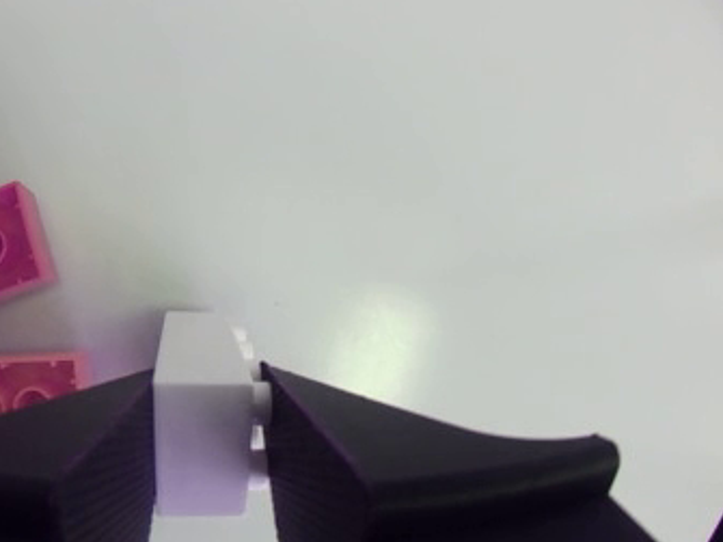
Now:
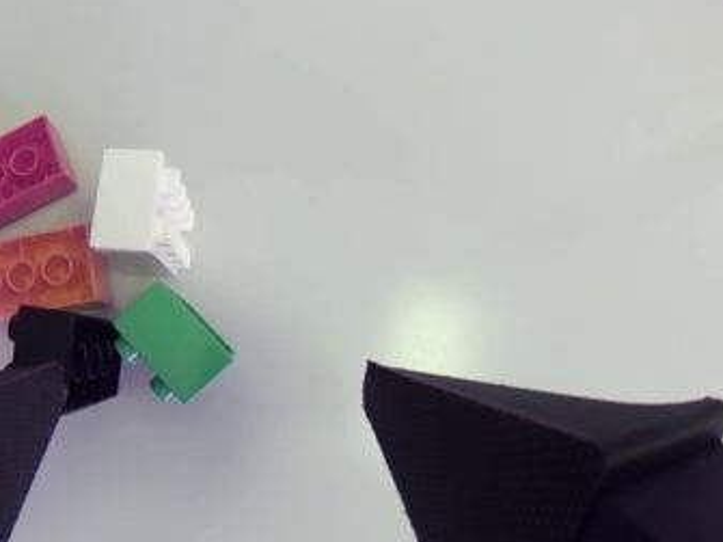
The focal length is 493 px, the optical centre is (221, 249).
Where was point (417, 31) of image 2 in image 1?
[496, 114]
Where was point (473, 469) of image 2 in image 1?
on the gripper
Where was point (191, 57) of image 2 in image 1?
[222, 110]
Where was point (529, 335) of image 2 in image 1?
hidden
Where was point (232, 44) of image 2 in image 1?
[278, 99]
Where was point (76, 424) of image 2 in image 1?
out of view
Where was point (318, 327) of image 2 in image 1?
hidden
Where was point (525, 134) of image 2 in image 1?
[584, 256]
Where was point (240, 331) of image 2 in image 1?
hidden
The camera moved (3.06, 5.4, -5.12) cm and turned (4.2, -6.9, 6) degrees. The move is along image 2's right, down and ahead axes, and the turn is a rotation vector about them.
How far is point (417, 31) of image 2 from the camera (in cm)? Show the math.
In image 1: (496, 114)
Lens distortion: too large to triangulate
Estimated depth: about 21.9 cm
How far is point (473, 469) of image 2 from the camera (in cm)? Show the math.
In image 1: it moves with the camera, so can't triangulate
Estimated depth: about 6.8 cm
